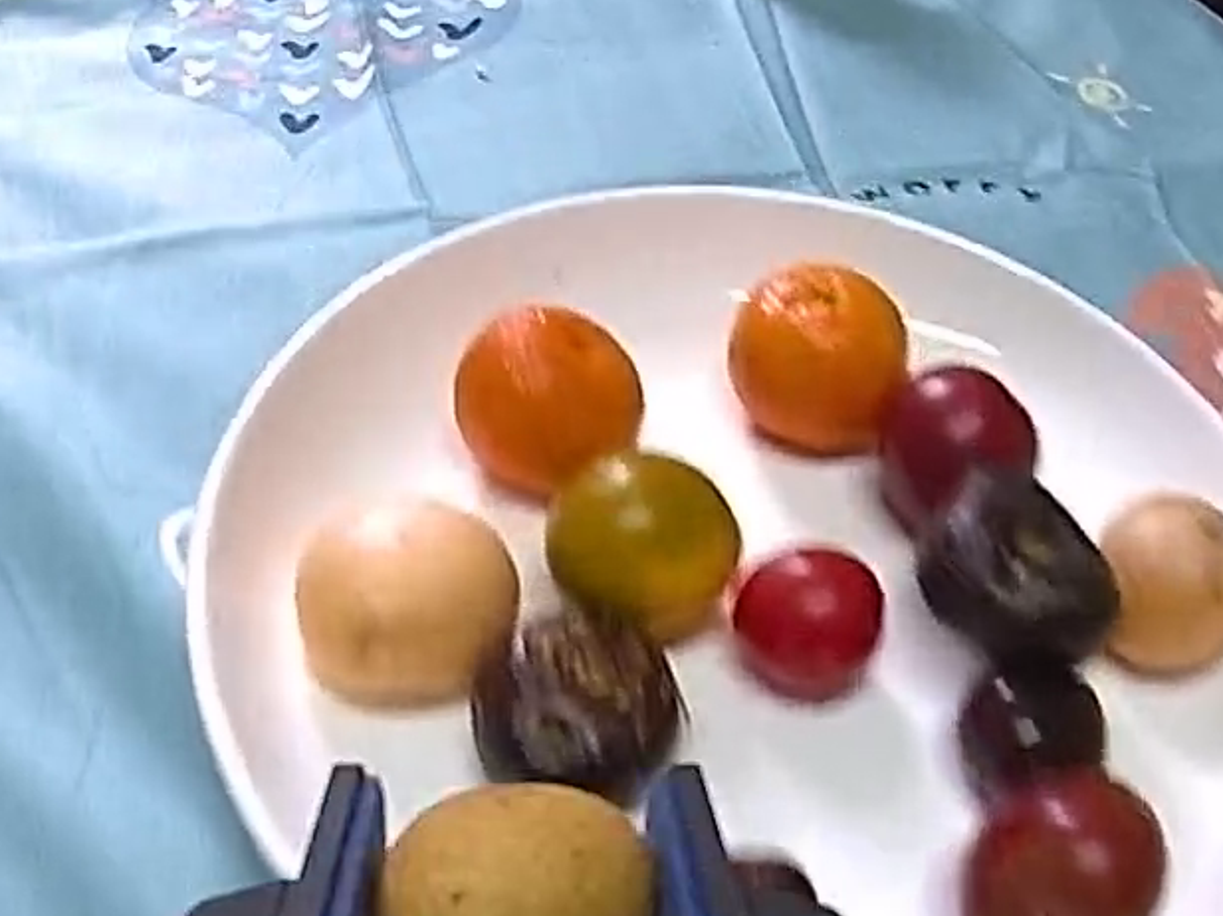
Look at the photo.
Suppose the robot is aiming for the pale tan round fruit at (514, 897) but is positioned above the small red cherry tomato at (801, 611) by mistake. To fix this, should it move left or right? Left.
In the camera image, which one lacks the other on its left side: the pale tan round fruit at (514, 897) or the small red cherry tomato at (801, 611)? The pale tan round fruit.
